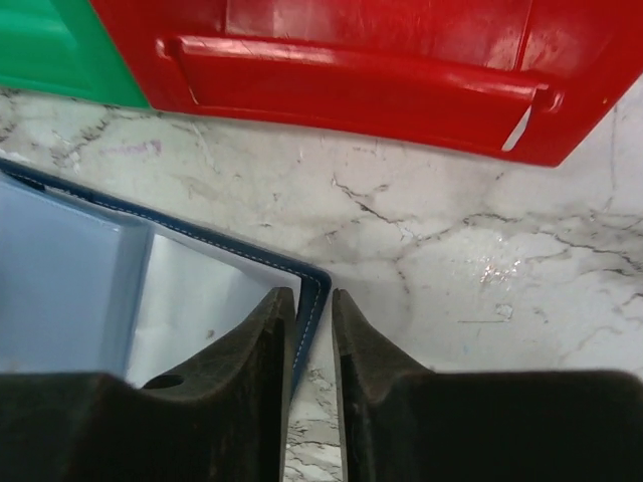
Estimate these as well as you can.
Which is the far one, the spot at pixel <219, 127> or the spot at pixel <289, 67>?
I'd go with the spot at pixel <219, 127>.
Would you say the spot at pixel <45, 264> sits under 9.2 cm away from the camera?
No
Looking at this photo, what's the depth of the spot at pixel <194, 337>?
The depth is 18.1 cm.
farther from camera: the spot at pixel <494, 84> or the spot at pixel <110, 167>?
The spot at pixel <110, 167> is the farther one.
